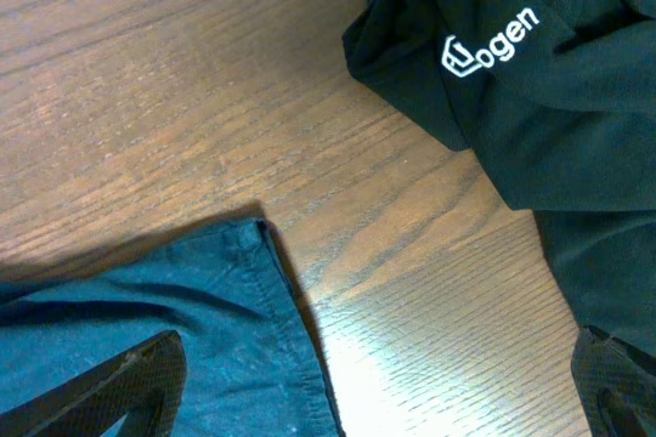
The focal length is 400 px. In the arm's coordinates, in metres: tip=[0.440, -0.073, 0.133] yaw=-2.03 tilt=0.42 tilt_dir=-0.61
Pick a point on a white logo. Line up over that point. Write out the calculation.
White logo: at (461, 62)
Where the gripper would land: (359, 272)
Gap right in the image ≈ 0.050 m
Gap up in the image ≈ 0.114 m
Image right, in the arm's axes = (cos(yaw), sin(yaw)) = (cos(-2.03), sin(-2.03)) = (-0.443, -0.896)
Image up, in the arm's axes = (-sin(yaw), cos(yaw)) = (0.896, -0.443)
Move = gap right · image right + gap up · image up = 0.050 · (-0.443, -0.896) + 0.114 · (0.896, -0.443) = (0.080, -0.095) m
Target = tip + move = (0.440, -0.073) + (0.080, -0.095) = (0.520, -0.168) m
Length of the move = √(0.080² + (-0.095)²) = 0.124 m
Lined up already (within 0.02 m)? 0.124 ≥ 0.02, so no
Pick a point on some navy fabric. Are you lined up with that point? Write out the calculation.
Navy fabric: at (204, 289)
Where the gripper would land: (359, 272)
Gap right in the image ≈ -0.090 m
Gap up in the image ≈ -0.009 m
Image right, in the arm's axes = (cos(yaw), sin(yaw)) = (cos(-2.03), sin(-2.03)) = (-0.443, -0.896)
Image up, in the arm's axes = (-sin(yaw), cos(yaw)) = (0.896, -0.443)
Move = gap right · image right + gap up · image up = -0.090 · (-0.443, -0.896) + (-0.009) · (0.896, -0.443) = (0.032, 0.085) m
Target = tip + move = (0.440, -0.073) + (0.032, 0.085) = (0.472, 0.012) m
Length of the move = √(0.032² + 0.085²) = 0.091 m
Lined up (within 0.02 m)? 0.091 ≥ 0.02, so no
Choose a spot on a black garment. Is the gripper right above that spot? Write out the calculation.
Black garment: at (606, 113)
Where the gripper would land: (359, 272)
Gap right in the image ≈ 0.128 m
Gap up in the image ≈ 0.090 m
Image right, in the arm's axes = (cos(yaw), sin(yaw)) = (cos(-2.03), sin(-2.03)) = (-0.443, -0.896)
Image up, in the arm's axes = (-sin(yaw), cos(yaw)) = (0.896, -0.443)
Move = gap right · image right + gap up · image up = 0.128 · (-0.443, -0.896) + 0.090 · (0.896, -0.443) = (0.024, -0.155) m
Target = tip + move = (0.440, -0.073) + (0.024, -0.155) = (0.464, -0.228) m
Length of the move = √(0.024² + (-0.155)²) = 0.157 m
Lined up (within 0.02 m)? 0.157 ≥ 0.02, so no
